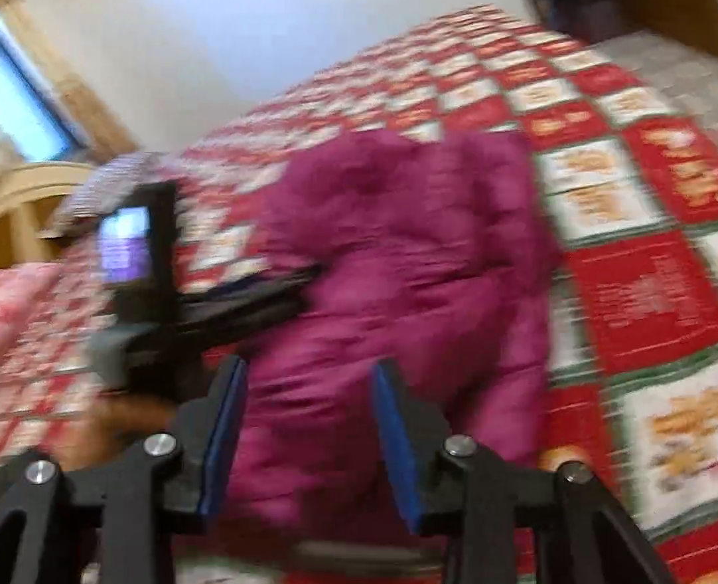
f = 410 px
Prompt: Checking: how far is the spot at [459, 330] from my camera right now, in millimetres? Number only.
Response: 188

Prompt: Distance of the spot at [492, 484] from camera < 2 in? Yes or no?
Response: No.

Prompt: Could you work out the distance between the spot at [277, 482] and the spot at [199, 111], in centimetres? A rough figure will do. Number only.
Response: 241

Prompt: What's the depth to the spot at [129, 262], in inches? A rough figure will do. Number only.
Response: 8

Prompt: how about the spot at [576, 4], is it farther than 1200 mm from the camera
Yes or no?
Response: Yes.

